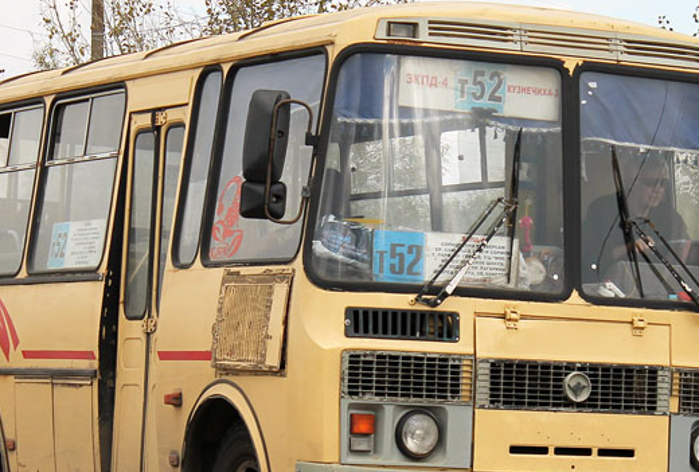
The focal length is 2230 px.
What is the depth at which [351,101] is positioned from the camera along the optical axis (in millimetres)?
11604

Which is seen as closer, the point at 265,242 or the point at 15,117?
the point at 265,242

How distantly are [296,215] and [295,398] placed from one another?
0.98m

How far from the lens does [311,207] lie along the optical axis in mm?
11502

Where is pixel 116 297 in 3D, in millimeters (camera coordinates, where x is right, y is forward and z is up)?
(-1434, 13735, -380)

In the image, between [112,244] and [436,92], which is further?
[112,244]

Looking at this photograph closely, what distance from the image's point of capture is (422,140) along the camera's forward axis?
1155cm

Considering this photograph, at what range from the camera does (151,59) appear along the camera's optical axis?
1391 centimetres

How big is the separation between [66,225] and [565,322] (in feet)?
13.9

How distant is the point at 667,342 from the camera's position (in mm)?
11769

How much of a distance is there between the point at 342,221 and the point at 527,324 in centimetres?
109

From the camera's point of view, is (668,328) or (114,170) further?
(114,170)

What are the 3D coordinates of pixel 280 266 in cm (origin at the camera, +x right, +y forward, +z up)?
(-36, 1168, -16)

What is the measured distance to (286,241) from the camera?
11690 mm

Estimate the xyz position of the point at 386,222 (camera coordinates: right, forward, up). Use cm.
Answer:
(19, 1144, 7)

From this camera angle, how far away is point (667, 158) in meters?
12.1

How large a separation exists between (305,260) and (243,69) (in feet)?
5.72

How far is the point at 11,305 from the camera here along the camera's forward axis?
15085 mm

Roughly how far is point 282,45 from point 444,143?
1242mm

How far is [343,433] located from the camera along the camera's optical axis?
11.1m

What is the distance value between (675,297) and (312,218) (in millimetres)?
2011
